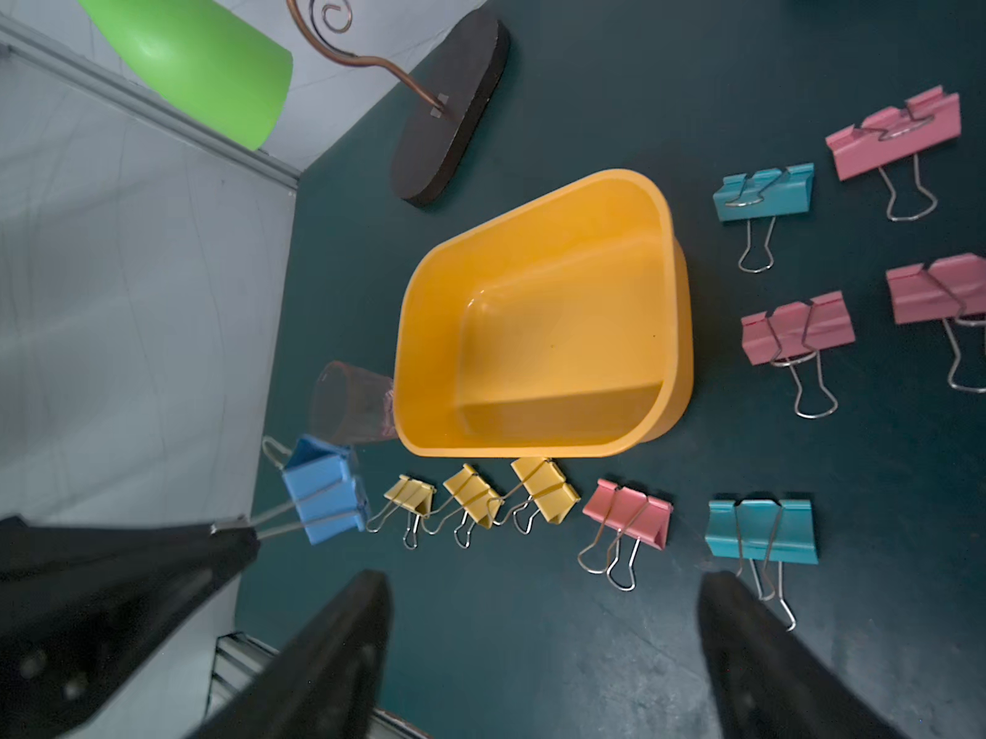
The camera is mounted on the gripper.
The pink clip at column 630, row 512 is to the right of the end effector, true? Yes
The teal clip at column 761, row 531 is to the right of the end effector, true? Yes
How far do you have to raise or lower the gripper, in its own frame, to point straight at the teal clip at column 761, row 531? 9.0 cm down
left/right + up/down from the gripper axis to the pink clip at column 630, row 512 6.1 cm right and 11.4 cm down
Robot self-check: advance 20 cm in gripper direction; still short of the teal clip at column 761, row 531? No
